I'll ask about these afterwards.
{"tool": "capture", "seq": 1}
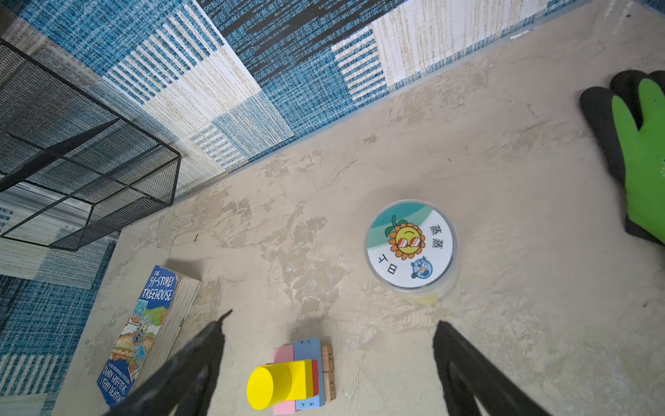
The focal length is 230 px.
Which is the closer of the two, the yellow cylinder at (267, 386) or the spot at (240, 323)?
Pretty sure it's the yellow cylinder at (267, 386).
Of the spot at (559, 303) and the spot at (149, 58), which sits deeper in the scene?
The spot at (149, 58).
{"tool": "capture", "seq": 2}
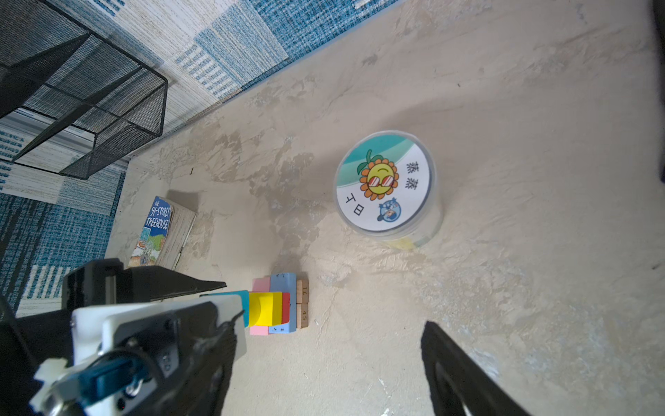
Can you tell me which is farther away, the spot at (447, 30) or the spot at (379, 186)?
I think the spot at (447, 30).
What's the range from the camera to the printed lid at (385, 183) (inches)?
Close to 7 inches.
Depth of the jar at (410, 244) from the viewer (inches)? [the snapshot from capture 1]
I'd estimate 8 inches.
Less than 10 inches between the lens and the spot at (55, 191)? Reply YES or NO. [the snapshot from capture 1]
NO.
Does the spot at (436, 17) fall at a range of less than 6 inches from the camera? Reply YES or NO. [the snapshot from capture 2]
NO.
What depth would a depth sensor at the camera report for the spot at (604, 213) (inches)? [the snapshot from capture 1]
Looks like 9 inches.
